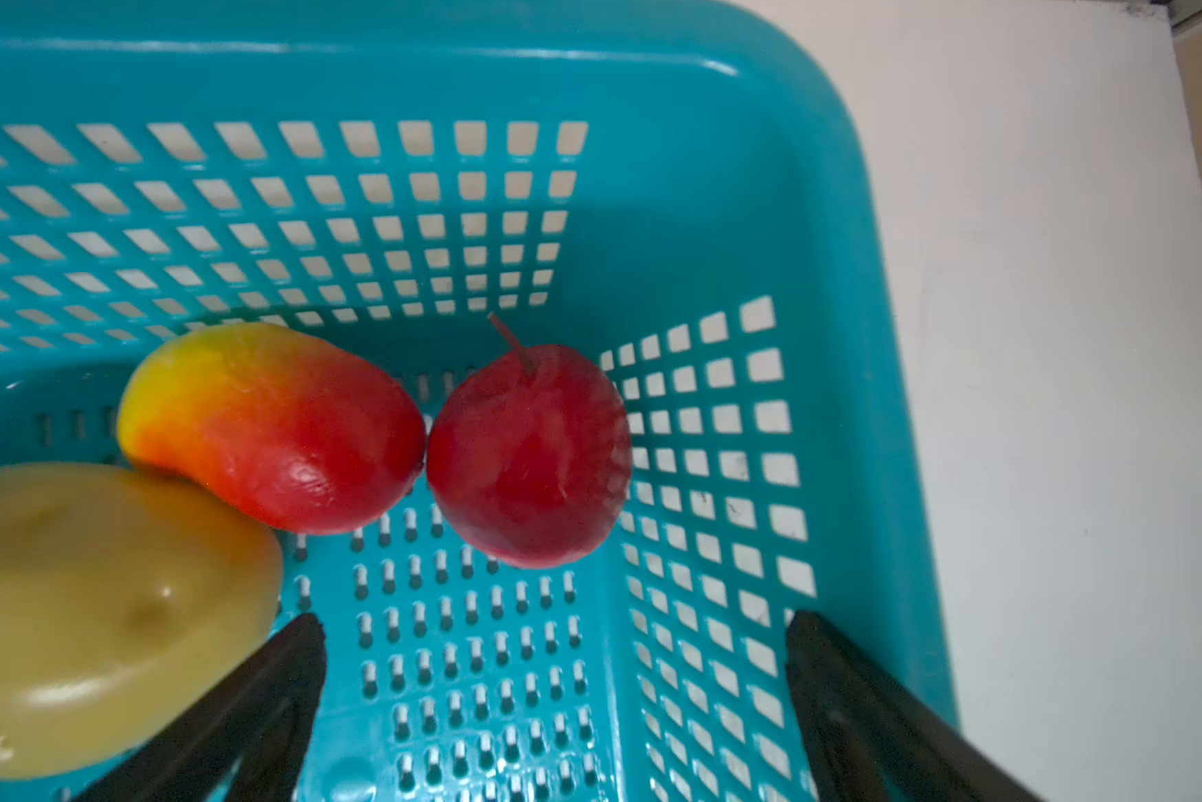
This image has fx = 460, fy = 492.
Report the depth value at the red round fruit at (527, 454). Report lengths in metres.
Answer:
0.121 metres
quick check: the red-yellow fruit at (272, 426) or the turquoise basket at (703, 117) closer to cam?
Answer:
the turquoise basket
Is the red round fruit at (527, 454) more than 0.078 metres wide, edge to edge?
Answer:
no
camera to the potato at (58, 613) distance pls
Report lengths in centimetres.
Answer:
10.5 centimetres
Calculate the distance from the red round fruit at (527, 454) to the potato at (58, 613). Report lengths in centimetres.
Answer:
11.1 centimetres
